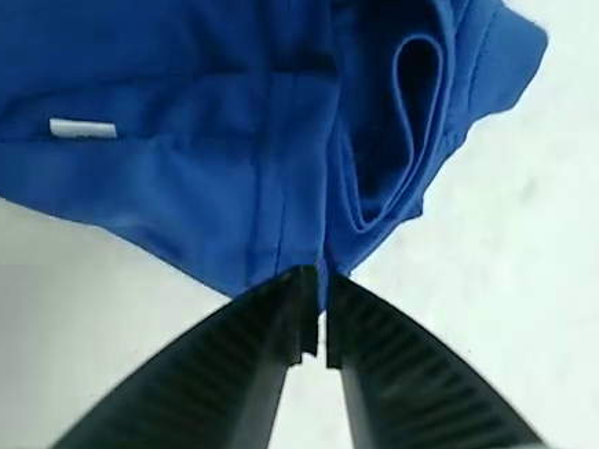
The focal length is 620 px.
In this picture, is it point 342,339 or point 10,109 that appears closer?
point 342,339

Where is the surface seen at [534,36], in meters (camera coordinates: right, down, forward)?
(0.063, -0.051, 0.161)

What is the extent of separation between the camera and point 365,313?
0.120 m

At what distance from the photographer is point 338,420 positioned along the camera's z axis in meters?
0.215

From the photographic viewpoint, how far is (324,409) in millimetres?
214

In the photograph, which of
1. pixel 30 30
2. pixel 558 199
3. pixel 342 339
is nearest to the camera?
pixel 342 339

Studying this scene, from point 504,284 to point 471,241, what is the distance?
19mm

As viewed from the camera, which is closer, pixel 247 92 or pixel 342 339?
pixel 342 339

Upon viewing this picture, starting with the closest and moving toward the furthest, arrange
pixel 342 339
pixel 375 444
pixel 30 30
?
pixel 375 444 → pixel 342 339 → pixel 30 30

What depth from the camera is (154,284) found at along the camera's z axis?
0.206 meters

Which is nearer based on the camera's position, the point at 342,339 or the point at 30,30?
the point at 342,339

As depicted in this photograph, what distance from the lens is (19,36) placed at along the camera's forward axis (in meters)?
0.159

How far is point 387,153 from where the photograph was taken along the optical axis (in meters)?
0.163

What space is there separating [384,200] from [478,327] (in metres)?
0.068

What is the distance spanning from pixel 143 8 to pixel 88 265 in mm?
85

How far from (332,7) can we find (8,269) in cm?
13.1

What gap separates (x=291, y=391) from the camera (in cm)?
21.3

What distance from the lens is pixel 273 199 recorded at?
0.171 metres

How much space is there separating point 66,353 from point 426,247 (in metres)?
0.123

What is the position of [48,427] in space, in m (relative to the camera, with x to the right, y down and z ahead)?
(-0.084, 0.068, 0.221)

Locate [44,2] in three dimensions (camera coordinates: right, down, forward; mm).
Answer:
(-62, -54, 156)

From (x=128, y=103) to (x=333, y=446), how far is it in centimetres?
13.2

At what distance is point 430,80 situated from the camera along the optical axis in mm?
152
